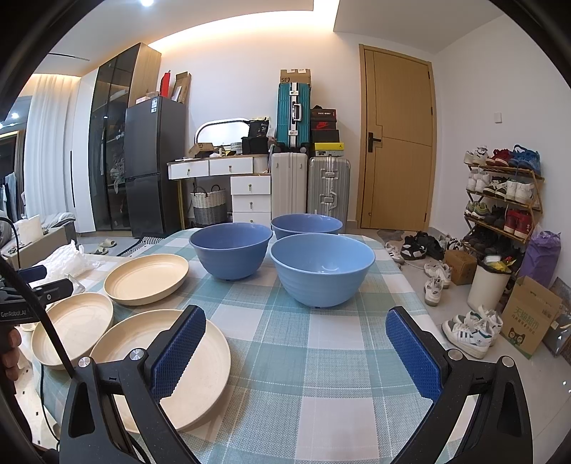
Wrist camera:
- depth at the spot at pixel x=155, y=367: 5.7 cm
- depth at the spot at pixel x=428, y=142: 201.6 cm
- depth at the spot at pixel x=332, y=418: 17.3 cm
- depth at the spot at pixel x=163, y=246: 59.3 cm
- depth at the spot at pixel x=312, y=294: 30.0 cm
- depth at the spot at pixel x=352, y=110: 194.4 cm
